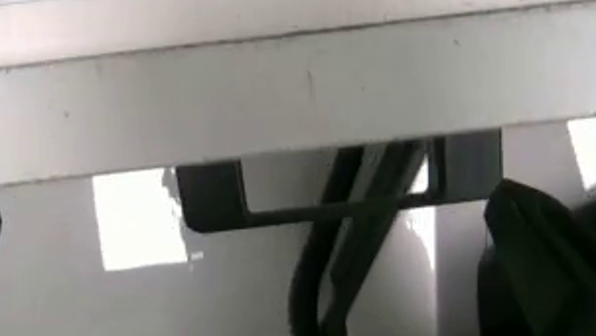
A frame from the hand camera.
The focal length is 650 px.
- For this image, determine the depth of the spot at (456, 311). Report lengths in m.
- Roughly 0.418 metres.
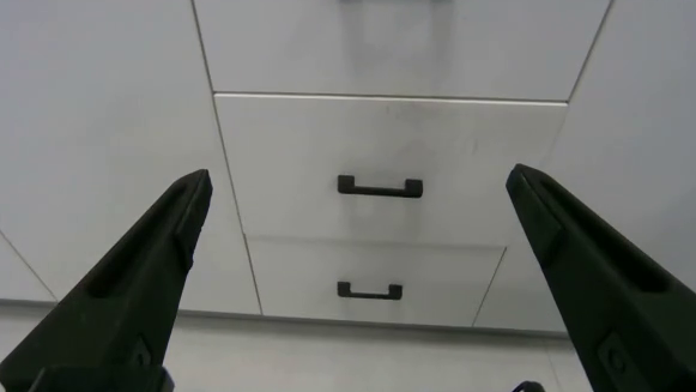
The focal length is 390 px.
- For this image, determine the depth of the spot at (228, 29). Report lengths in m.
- Roughly 0.370 metres.
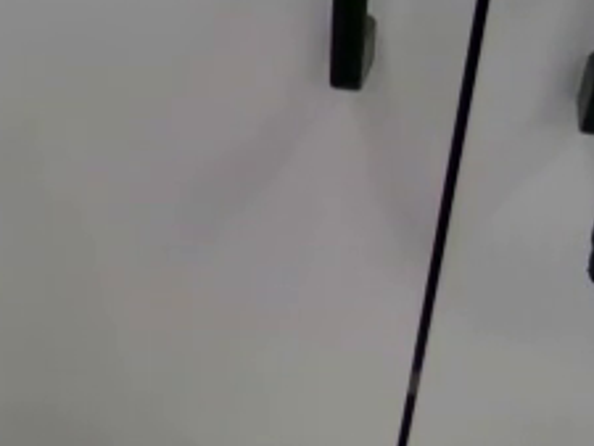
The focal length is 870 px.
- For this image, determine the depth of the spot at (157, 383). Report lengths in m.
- Roughly 0.448 metres.
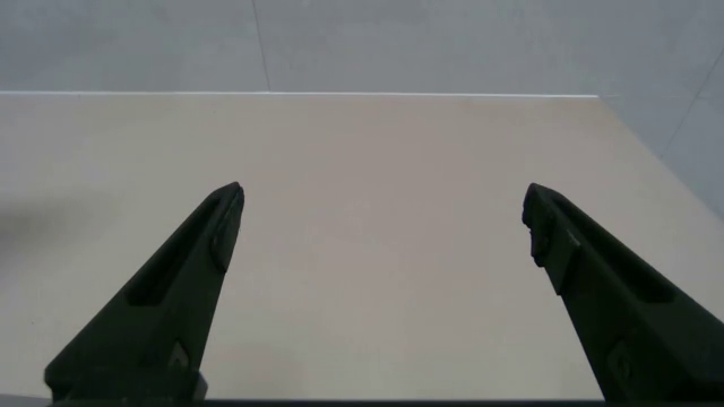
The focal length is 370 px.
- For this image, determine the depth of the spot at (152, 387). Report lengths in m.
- Roughly 0.058 metres.
